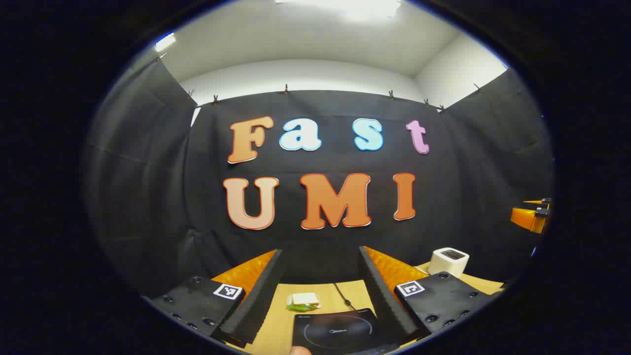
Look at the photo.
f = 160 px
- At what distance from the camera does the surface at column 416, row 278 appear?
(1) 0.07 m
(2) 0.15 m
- (1) 0.07 m
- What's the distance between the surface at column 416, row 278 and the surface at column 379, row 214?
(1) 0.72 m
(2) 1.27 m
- (1) 0.72 m
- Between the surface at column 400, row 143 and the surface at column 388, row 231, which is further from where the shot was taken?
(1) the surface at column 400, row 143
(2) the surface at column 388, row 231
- (1) the surface at column 400, row 143
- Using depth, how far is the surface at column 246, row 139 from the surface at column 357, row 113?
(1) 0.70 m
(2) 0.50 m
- (1) 0.70 m
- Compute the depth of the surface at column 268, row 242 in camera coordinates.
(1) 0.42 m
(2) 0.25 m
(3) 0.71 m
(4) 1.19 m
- (3) 0.71 m
